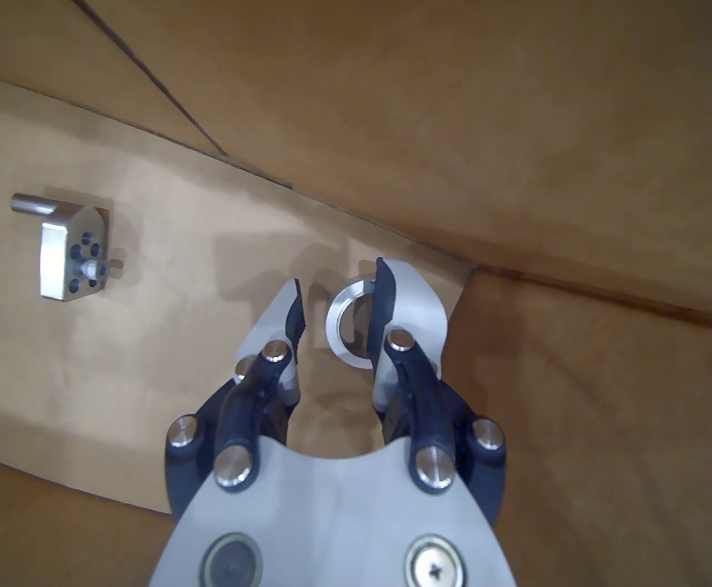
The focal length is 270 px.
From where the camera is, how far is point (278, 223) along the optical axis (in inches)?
5.37

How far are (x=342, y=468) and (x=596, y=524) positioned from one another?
0.257 ft

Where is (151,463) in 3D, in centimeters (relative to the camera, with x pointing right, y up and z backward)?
(-11.7, -11.0, -15.4)

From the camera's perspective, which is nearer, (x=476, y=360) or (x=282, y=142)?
(x=282, y=142)

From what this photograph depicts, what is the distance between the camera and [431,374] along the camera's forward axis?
76 millimetres

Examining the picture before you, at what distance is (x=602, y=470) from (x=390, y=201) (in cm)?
10.6

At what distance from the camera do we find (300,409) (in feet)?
0.519

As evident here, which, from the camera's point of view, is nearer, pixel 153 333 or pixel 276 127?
pixel 276 127

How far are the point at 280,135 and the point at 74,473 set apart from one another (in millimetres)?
233

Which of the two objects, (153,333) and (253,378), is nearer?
(253,378)

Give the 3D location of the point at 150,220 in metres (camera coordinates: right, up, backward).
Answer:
(-0.096, 0.031, -0.128)

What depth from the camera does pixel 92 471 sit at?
15.0 centimetres

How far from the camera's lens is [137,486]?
0.510 feet

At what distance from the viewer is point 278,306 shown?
0.350 feet

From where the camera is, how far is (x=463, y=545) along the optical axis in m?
0.048

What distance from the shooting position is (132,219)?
0.127 m

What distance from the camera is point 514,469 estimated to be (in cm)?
9.4

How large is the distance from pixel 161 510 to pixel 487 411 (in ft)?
0.688

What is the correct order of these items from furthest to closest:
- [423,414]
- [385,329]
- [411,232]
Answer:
[411,232] > [385,329] > [423,414]

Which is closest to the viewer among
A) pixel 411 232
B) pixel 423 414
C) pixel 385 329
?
pixel 423 414

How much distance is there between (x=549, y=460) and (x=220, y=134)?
0.160m

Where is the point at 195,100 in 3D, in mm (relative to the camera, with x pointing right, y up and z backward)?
(-39, 48, -66)

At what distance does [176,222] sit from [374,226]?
100 millimetres
